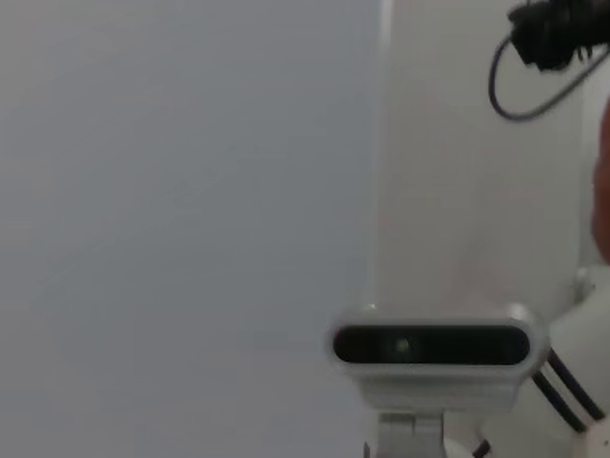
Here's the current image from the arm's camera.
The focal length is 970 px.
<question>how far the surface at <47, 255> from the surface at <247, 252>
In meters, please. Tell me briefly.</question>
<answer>I'd say 0.182 m.</answer>
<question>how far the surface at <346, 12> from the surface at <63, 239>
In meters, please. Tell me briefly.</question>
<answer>I'd say 0.318 m.</answer>
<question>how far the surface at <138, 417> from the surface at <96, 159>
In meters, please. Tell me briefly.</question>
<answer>I'd say 0.233 m.</answer>
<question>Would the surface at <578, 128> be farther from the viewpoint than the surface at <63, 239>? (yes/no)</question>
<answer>Yes.</answer>
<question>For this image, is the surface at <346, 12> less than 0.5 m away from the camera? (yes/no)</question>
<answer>No.</answer>
